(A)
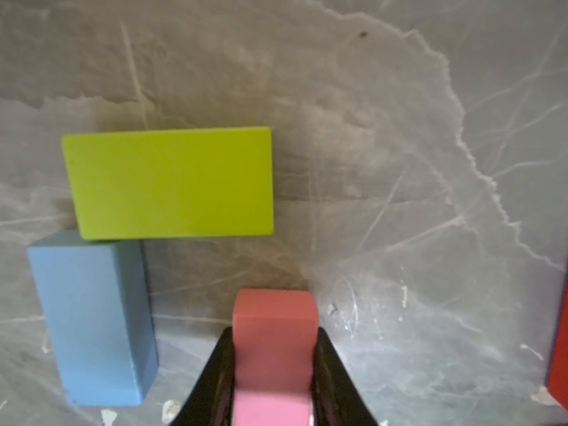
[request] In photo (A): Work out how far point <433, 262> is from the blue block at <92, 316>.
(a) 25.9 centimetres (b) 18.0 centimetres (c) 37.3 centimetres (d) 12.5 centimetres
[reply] (d) 12.5 centimetres
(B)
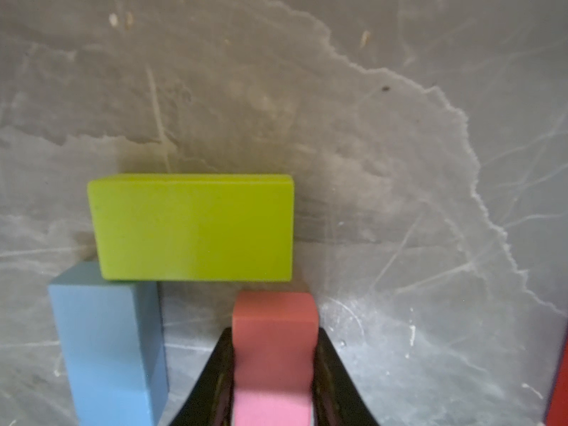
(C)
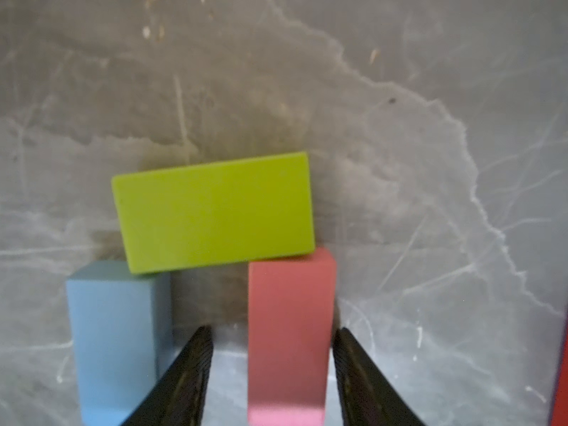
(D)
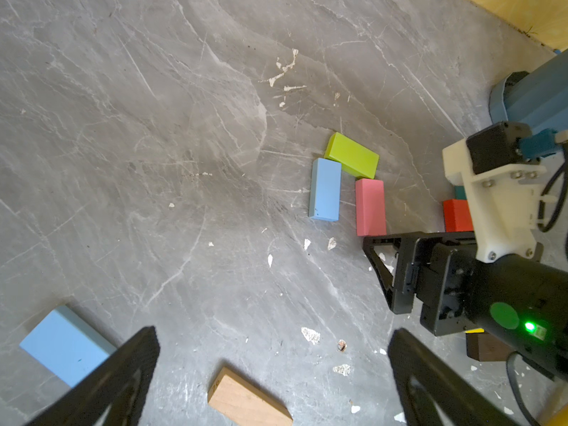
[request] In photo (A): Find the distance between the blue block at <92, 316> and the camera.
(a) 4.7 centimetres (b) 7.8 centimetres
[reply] (b) 7.8 centimetres
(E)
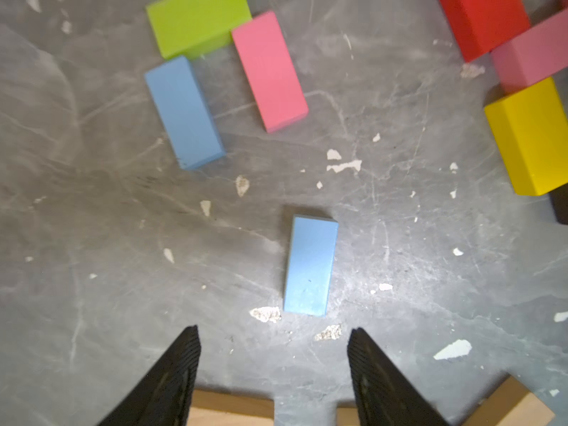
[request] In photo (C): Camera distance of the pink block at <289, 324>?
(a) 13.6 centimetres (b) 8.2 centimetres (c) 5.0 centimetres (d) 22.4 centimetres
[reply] (b) 8.2 centimetres
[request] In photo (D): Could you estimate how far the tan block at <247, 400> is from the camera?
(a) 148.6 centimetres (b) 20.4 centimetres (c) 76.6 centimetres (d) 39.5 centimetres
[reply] (b) 20.4 centimetres
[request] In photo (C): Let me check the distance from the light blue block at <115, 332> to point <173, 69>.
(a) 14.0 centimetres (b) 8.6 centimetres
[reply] (b) 8.6 centimetres
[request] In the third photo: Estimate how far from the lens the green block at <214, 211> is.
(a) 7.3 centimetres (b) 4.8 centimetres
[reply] (a) 7.3 centimetres
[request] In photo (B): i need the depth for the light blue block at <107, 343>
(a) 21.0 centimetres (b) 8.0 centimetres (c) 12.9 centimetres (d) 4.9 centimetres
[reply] (b) 8.0 centimetres
